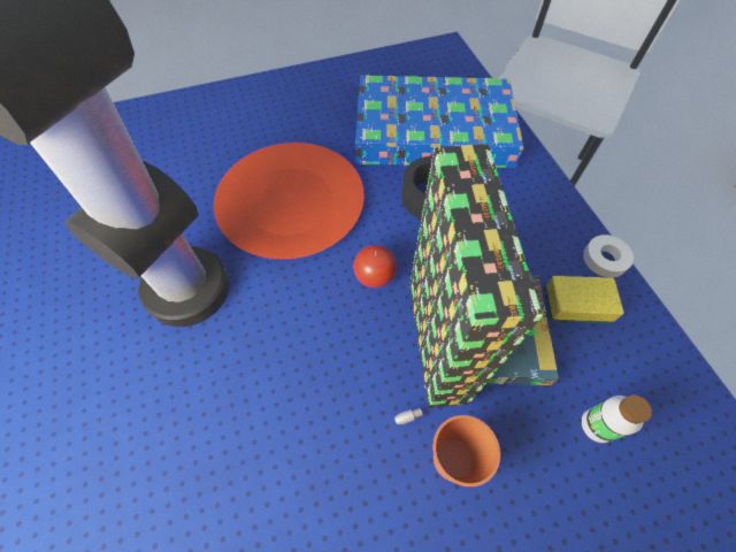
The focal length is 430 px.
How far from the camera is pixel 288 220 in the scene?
74.5cm

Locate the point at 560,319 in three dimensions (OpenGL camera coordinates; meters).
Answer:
(0.287, -0.064, -0.648)

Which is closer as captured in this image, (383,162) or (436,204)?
(436,204)

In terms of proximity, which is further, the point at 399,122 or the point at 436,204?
the point at 399,122

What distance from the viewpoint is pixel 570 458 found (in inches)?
22.07

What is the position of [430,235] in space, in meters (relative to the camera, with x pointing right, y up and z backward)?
(0.070, 0.046, -0.485)

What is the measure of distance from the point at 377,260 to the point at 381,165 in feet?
0.84

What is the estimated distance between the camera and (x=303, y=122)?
34.32 inches

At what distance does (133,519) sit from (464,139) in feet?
2.45

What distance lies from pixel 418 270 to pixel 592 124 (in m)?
1.22

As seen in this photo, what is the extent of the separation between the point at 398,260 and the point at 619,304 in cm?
33.2

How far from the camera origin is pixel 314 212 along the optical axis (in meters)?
0.75

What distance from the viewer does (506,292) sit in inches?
13.84

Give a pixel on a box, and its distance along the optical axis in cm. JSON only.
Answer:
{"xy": [435, 117], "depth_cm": 80.3}

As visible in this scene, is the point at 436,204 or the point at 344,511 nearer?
the point at 436,204

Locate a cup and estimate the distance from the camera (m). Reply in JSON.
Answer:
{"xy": [466, 451], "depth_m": 0.561}

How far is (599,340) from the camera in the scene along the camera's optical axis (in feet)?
2.10

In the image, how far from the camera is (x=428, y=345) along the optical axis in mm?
554

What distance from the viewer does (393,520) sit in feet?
1.72
